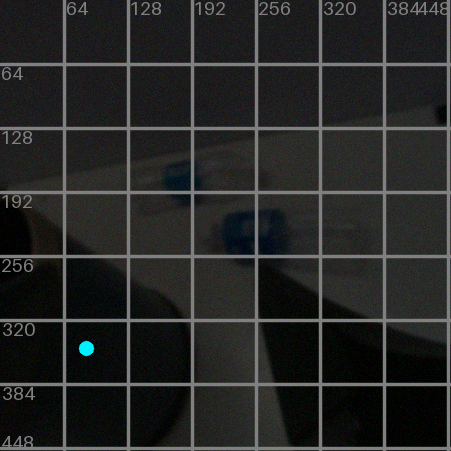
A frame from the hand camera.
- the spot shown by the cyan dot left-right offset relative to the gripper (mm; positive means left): 66
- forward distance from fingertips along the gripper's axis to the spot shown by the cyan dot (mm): 36
